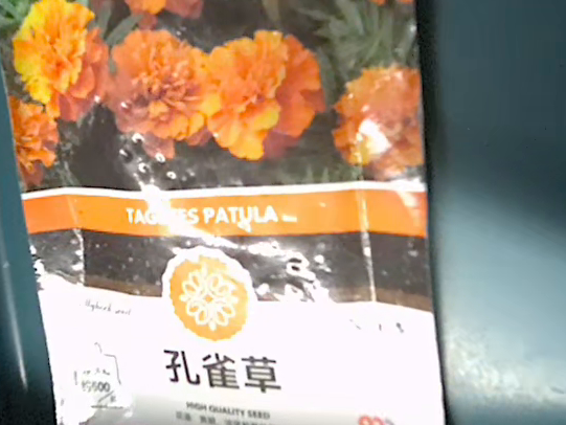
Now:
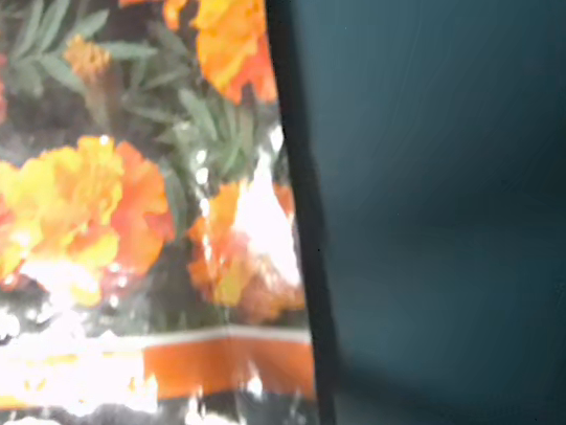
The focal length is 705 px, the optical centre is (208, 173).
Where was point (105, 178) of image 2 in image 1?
[273, 62]
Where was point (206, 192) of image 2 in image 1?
[351, 74]
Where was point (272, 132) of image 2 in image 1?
[408, 27]
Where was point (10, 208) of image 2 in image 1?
[199, 83]
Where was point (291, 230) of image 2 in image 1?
[416, 104]
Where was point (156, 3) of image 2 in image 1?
out of view
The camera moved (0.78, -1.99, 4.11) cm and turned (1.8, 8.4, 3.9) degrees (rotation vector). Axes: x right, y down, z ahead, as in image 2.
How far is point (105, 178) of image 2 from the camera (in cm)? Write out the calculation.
In image 1: (273, 62)
Lens distortion: small, but non-square pixels can throw off triangulation
Estimated depth ≈ 12.3 cm
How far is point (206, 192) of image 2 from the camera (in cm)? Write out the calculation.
In image 1: (351, 74)
Lens distortion: small, but non-square pixels can throw off triangulation
Estimated depth ≈ 11.9 cm
